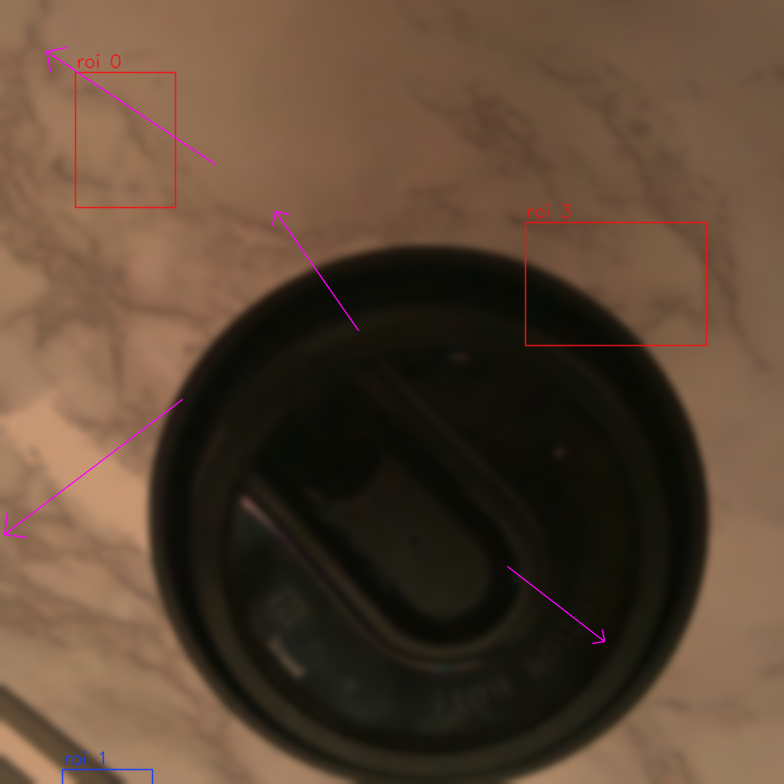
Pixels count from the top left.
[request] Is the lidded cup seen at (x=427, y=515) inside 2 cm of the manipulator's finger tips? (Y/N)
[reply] N.
